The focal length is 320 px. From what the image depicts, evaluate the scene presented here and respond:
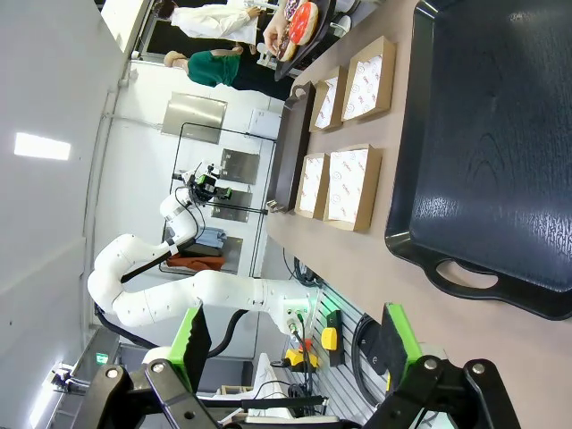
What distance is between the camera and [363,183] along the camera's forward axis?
0.506 meters

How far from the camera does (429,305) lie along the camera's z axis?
34.6 centimetres

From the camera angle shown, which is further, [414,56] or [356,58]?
[356,58]

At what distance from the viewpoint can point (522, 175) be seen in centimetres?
24.4

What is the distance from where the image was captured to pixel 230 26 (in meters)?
2.029

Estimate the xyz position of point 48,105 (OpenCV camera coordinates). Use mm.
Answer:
(-2043, -987, 2080)

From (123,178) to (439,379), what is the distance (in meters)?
4.446

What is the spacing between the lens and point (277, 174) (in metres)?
1.127

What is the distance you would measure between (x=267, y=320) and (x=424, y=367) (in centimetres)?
405.7

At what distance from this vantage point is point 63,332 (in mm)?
2890

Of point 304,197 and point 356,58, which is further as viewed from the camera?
point 304,197

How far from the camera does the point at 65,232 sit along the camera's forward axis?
9.549 ft

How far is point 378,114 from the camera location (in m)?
0.528

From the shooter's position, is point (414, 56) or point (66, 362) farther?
point (66, 362)

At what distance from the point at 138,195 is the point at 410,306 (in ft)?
13.754

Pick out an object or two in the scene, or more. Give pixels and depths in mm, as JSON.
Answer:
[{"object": "black tray", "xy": [500, 152], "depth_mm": 271}]

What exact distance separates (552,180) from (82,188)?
4038 mm

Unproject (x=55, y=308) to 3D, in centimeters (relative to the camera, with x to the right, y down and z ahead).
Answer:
(-246.7, 91.7, 270.6)
